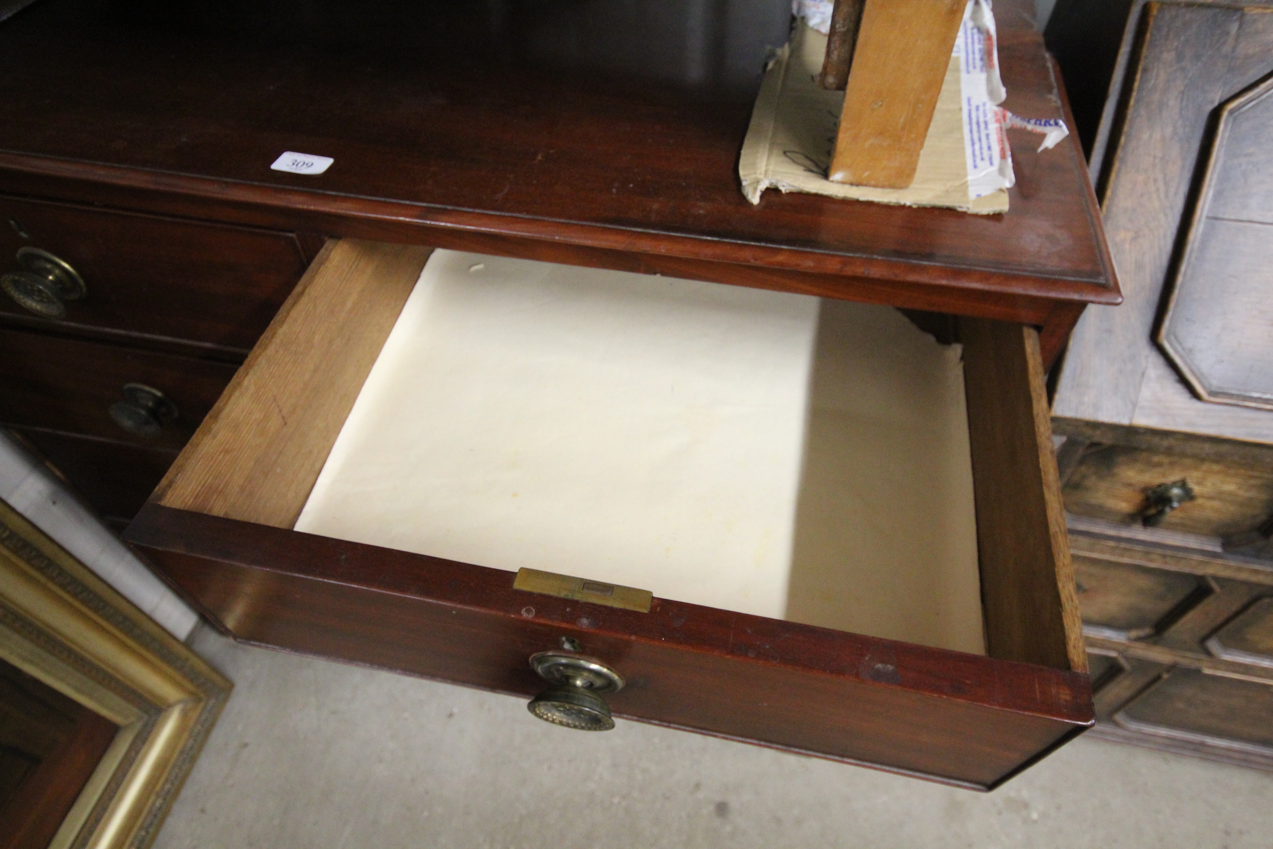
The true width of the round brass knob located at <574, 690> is 51 millimeters.
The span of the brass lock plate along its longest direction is 63 millimeters.
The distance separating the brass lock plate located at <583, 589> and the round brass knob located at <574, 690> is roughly 78 millimeters.
